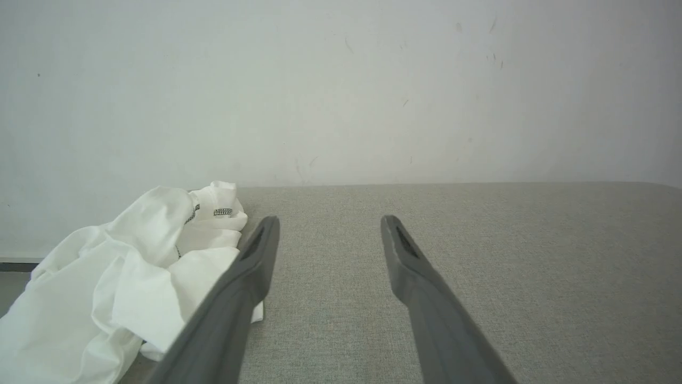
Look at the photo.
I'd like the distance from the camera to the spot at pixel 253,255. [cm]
8.3 cm
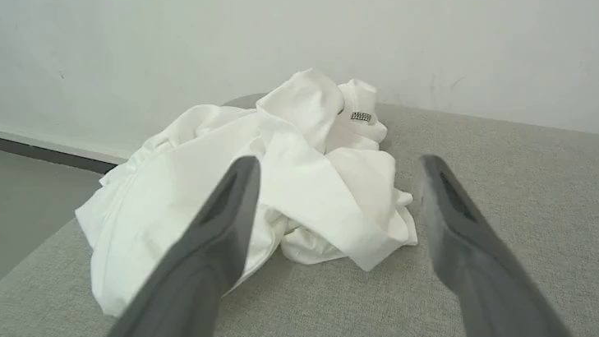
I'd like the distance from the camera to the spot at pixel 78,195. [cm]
104.4 cm
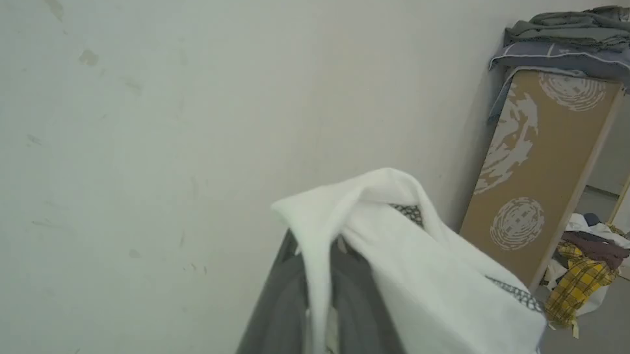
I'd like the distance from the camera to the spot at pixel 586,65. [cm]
66.9 cm
